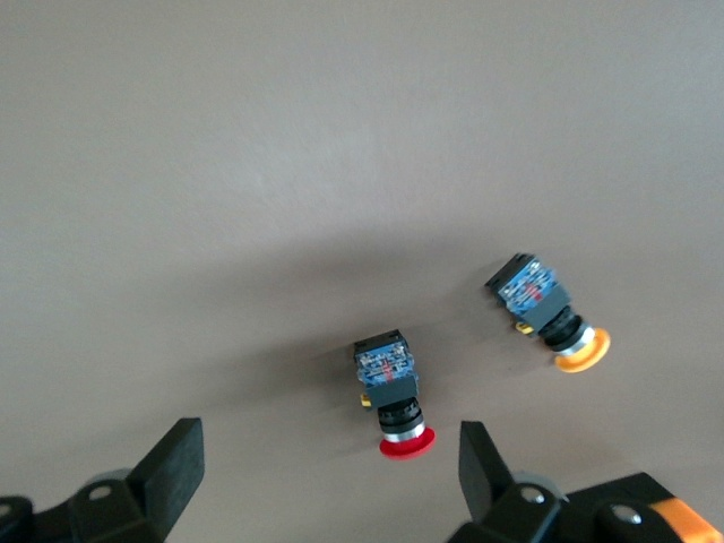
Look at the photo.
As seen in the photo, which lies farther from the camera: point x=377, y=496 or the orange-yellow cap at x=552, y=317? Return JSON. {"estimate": "point x=377, y=496"}
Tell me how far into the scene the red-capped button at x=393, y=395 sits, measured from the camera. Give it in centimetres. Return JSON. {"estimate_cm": 27.7}
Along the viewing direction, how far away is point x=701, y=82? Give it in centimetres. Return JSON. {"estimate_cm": 29.1}
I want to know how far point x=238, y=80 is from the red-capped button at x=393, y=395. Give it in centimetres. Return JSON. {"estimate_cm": 22.0}
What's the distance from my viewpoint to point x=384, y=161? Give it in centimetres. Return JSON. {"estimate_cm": 28.5}
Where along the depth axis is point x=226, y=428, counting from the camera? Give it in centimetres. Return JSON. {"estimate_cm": 30.5}
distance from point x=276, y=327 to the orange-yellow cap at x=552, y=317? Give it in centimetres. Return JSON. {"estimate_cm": 18.0}
